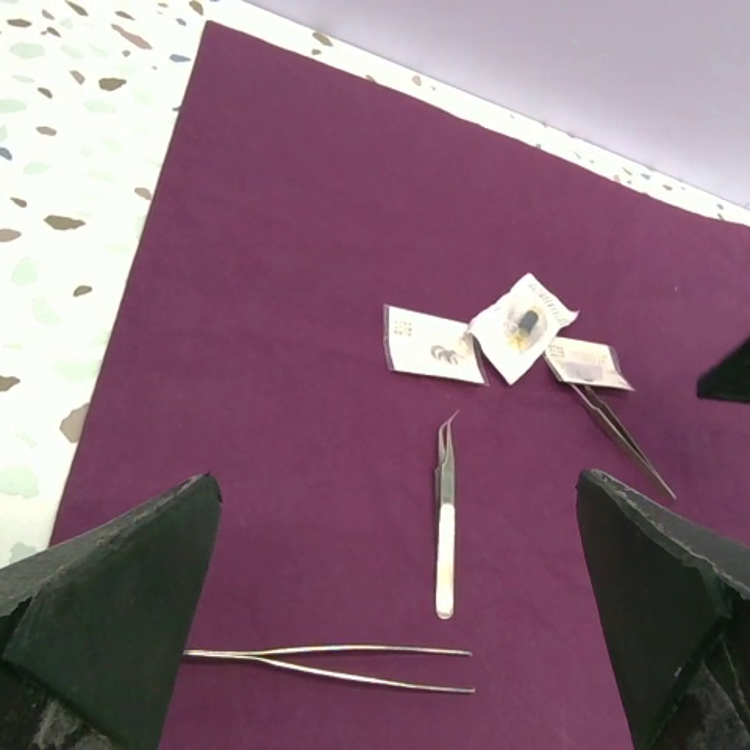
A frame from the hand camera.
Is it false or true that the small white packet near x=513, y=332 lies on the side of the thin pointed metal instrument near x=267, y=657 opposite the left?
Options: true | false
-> true
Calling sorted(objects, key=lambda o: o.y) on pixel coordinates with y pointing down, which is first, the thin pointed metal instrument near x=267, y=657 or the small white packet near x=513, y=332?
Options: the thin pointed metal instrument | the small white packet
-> the small white packet
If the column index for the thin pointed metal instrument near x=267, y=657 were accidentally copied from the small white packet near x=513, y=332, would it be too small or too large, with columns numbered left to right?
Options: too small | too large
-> too large
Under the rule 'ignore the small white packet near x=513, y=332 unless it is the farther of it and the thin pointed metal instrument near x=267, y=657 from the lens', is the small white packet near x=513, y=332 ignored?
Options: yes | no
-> no
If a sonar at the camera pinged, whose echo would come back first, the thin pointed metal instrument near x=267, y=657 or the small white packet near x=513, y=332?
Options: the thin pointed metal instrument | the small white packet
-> the thin pointed metal instrument
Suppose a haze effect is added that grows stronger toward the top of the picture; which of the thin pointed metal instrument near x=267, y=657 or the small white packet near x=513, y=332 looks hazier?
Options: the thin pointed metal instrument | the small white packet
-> the small white packet
